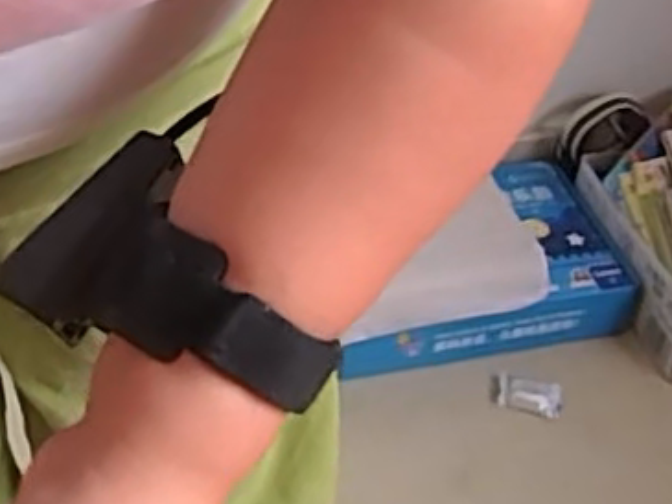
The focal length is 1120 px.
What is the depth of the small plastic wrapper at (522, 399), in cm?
117.2
